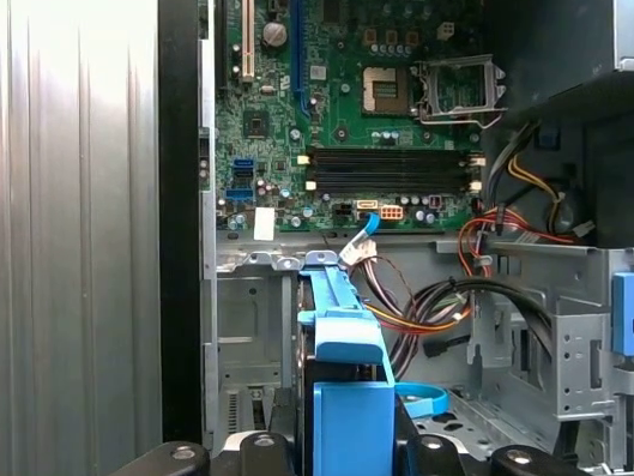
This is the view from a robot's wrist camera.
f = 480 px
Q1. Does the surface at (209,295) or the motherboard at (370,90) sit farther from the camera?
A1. The motherboard at (370,90)

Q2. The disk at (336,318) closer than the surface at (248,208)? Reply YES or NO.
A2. YES

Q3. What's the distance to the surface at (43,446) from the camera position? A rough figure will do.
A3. ~38 centimeters

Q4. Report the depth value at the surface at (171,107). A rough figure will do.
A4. ~22 centimeters

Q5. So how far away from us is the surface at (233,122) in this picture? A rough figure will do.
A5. ~38 centimeters

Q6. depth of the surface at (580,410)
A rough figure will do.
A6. ~28 centimeters

